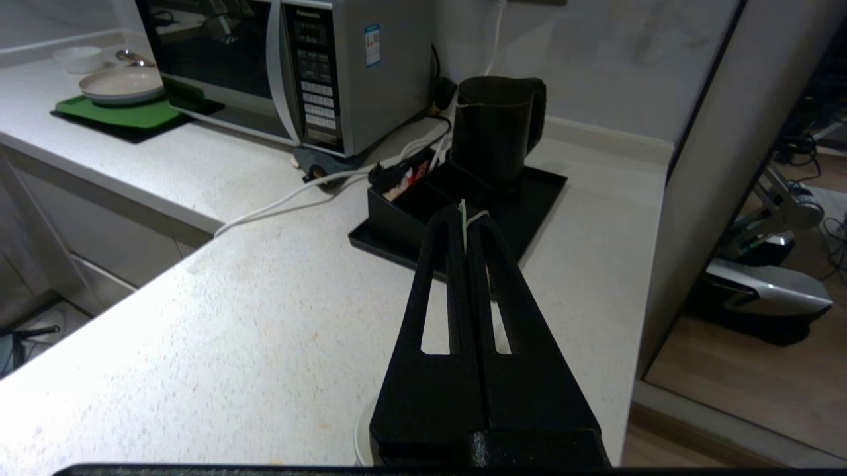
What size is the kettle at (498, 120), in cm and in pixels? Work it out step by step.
Physical span ≈ 17.3 cm
Edges: (491, 187), (503, 77)
Span in the image = sqrt((503 - 491)^2 + (187 - 77)^2) = 111 px
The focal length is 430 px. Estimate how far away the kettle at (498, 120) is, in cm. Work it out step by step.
Distance from the camera = focal length * physical span / span in the image = 430 * 17.3 / 111 = 67.0 cm
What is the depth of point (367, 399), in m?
0.44
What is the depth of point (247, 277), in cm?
58.1
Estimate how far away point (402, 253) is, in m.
0.61
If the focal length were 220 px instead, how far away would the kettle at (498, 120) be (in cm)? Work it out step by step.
Distance from the camera = focal length * physical span / span in the image = 220 * 17.3 / 111 = 34.3 cm
